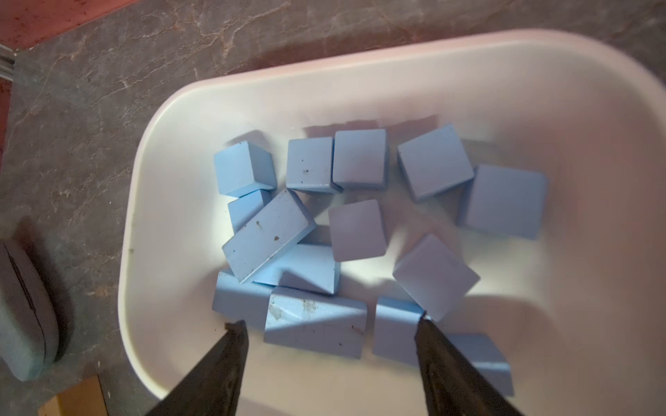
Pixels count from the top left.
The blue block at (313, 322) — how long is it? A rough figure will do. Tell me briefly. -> 60 mm end to end.
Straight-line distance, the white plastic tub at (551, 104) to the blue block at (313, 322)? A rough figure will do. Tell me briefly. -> approx 156 mm
